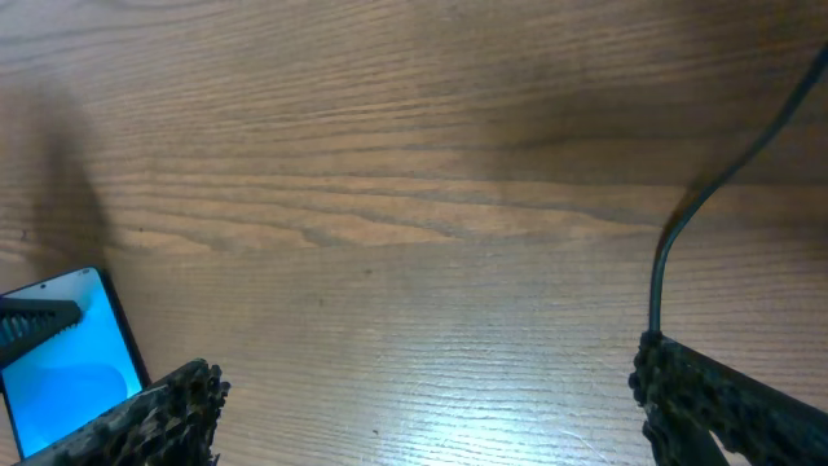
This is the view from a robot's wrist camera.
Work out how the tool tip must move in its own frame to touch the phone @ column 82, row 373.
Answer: 234 mm left, then 144 mm down, then 153 mm forward
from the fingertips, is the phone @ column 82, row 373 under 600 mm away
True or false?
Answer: true
